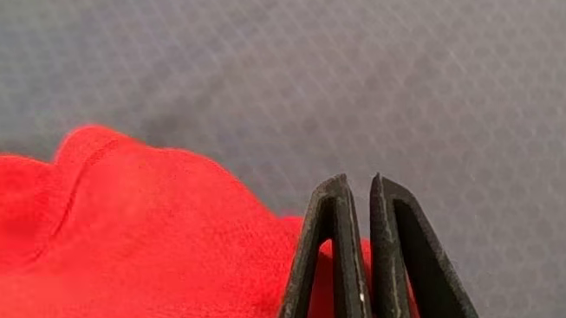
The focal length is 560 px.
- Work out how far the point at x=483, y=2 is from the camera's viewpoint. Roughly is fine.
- I'd estimate 20 cm.
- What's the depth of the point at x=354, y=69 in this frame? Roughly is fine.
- The point at x=354, y=69 sits about 19 cm away.
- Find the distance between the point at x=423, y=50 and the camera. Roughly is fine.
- Estimated at 19 cm.
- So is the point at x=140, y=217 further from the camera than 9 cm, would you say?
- Yes
